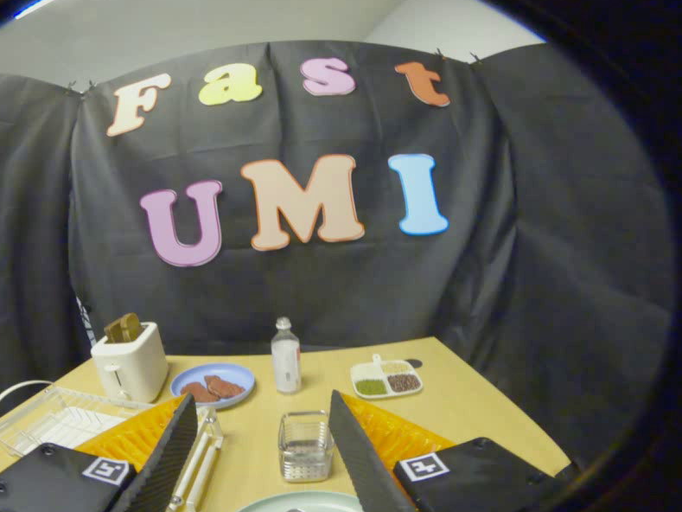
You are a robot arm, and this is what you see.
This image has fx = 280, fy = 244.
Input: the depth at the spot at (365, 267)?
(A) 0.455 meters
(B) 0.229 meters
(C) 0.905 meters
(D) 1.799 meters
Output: (C)
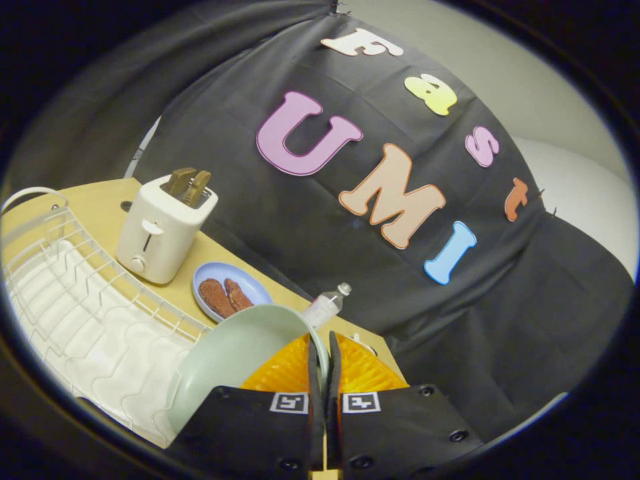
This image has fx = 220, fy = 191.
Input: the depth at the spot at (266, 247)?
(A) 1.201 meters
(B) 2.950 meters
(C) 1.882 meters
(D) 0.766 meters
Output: (D)
